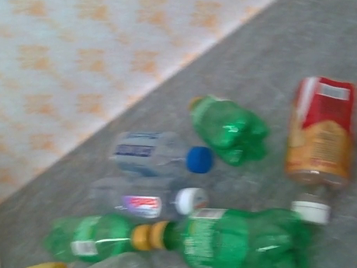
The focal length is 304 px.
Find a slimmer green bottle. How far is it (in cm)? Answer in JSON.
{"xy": [88, 237], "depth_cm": 35.8}
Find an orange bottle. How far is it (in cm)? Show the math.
Pixel: (321, 136)
Edges: (311, 222), (329, 80)
Span in pixels = √((329 − 311)² + (222 − 80)²) = 143 px
True span ≈ 12.8 cm
Depth = focal length × true span / span in pixels = 304 × 12.8 / 143 = 27.2 cm
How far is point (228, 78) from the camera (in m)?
0.468
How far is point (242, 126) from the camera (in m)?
0.306
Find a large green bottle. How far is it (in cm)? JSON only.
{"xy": [244, 245], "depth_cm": 24.8}
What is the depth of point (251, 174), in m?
0.351
